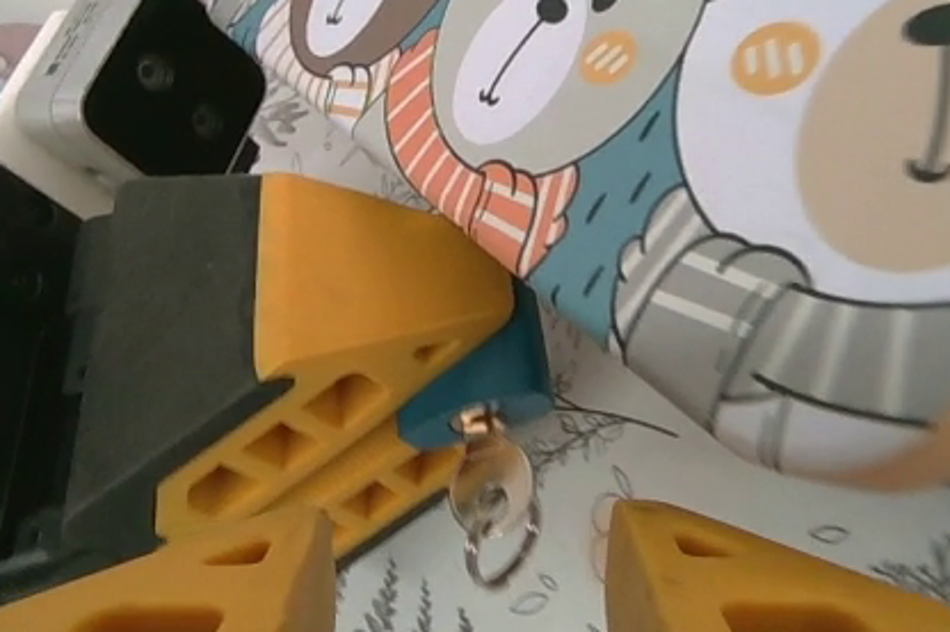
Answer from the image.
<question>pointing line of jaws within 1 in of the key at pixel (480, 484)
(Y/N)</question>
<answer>N</answer>
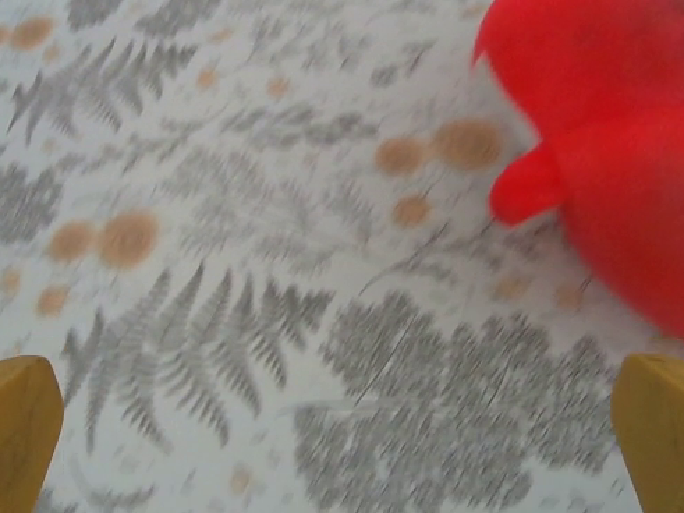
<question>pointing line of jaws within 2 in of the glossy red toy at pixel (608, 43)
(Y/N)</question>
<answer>N</answer>
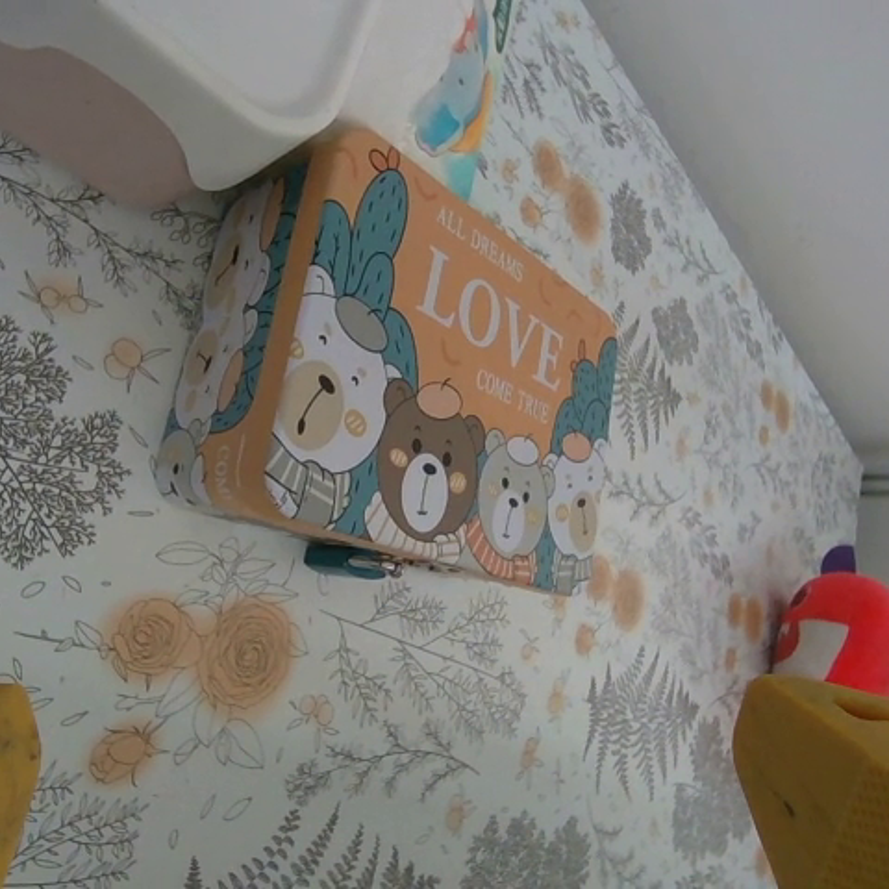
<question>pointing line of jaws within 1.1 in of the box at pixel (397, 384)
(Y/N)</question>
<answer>Y</answer>
